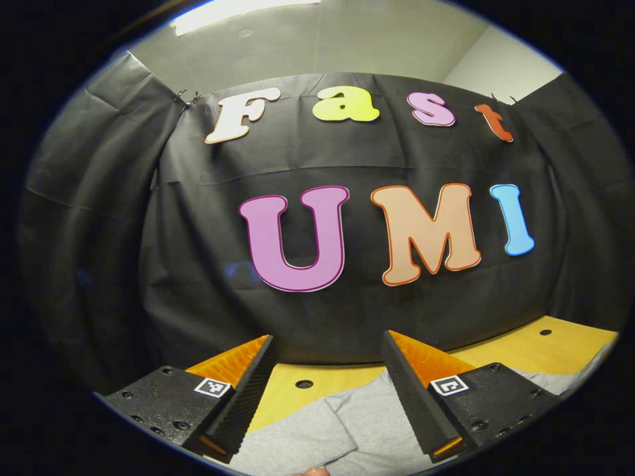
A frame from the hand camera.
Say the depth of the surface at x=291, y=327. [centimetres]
58.1
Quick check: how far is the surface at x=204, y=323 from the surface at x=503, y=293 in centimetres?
98.1
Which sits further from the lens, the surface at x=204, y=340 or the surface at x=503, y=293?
surface at x=204, y=340
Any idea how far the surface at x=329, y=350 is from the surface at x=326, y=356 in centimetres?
3.0
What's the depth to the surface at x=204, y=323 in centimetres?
57.5
